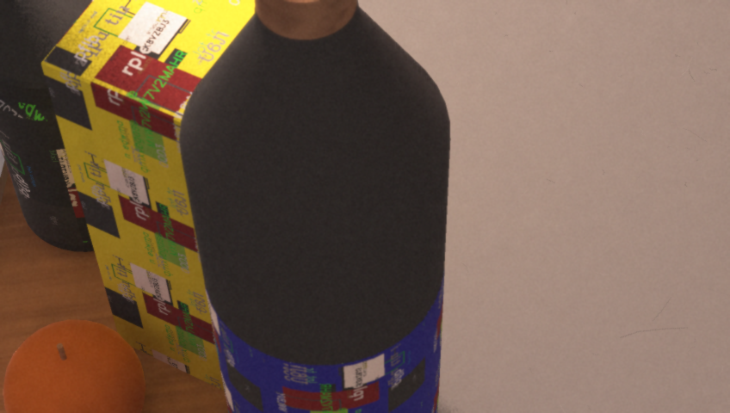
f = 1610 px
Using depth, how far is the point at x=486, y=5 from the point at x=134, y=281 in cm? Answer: approximately 27.7 cm
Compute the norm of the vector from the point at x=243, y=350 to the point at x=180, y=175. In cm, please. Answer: approximately 7.0 cm
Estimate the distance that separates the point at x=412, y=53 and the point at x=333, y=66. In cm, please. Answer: approximately 37.4 cm
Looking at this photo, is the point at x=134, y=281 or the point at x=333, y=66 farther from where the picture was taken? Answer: the point at x=134, y=281
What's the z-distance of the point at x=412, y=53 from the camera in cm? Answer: approximately 84.1 cm
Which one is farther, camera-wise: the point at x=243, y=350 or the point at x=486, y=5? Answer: the point at x=486, y=5
